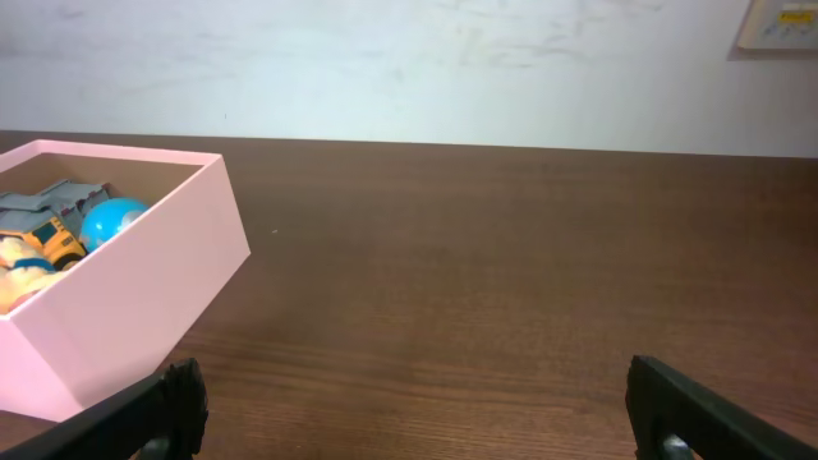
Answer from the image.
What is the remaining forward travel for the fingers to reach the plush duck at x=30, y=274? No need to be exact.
18 centimeters.

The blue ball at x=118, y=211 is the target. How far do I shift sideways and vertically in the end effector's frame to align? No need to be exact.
Left: 24 centimeters and down: 6 centimeters.

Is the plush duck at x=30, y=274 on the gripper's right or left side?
Left!

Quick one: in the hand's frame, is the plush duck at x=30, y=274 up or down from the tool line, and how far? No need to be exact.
Down: 8 centimeters.

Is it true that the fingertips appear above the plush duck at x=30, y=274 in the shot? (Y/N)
N.

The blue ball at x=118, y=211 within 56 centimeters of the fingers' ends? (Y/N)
Y

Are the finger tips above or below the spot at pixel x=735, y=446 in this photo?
Above.

